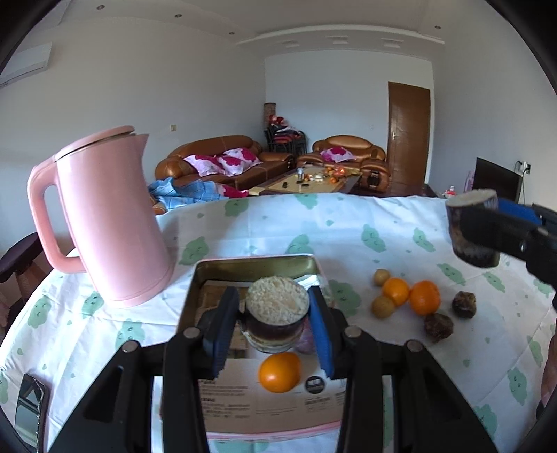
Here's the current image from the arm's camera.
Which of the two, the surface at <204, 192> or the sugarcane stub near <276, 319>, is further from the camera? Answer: surface at <204, 192>
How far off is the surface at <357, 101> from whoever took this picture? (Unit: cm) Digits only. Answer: 327.2
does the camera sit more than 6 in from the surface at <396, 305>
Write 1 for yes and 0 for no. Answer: 1
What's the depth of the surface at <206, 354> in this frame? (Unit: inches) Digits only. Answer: 2.8
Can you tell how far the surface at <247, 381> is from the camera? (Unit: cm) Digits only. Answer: 16.2
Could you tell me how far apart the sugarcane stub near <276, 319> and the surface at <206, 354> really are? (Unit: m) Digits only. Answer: 0.041
